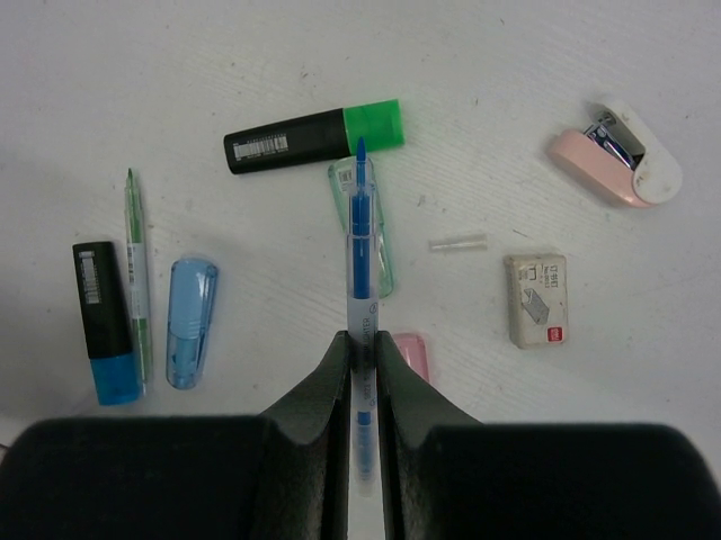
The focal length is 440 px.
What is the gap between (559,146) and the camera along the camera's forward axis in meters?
0.24

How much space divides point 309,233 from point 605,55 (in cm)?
20.1

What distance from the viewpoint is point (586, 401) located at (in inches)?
11.10

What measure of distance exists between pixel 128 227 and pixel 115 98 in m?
0.08

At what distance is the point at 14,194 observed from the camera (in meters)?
0.28

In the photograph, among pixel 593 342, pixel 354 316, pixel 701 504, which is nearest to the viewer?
pixel 701 504

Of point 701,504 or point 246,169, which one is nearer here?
point 701,504

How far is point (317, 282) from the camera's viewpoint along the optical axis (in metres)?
0.28

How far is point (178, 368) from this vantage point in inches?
11.05

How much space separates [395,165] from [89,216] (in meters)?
0.20

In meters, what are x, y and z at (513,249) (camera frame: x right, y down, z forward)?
(0.088, -0.017, 0.270)

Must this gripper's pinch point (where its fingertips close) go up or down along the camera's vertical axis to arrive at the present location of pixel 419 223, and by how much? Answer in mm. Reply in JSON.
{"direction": "up", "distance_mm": 50}

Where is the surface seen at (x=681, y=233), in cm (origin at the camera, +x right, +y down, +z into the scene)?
(18.8, -2.6, 26.4)

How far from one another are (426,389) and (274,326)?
0.660 feet

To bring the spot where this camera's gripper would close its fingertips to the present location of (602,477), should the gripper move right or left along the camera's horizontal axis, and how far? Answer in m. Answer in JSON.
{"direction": "right", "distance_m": 0.018}

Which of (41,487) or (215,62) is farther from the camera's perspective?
(215,62)

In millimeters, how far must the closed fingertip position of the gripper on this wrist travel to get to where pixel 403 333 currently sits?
134

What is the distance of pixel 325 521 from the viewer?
6.3 cm

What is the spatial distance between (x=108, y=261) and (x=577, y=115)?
0.30 metres

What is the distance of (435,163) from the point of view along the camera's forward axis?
0.868 ft

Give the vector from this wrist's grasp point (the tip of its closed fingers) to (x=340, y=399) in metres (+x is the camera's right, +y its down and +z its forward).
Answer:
(-0.004, 0.008, -0.058)

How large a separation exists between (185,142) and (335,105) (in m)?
0.10

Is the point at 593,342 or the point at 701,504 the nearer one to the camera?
the point at 701,504

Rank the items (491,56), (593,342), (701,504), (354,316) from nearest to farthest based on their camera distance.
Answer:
(701,504), (354,316), (491,56), (593,342)

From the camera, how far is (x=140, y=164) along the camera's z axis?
27.3 cm

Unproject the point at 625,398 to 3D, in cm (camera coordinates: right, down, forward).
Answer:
(16.4, 7.8, 28.0)

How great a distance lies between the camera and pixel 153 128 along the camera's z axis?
269mm
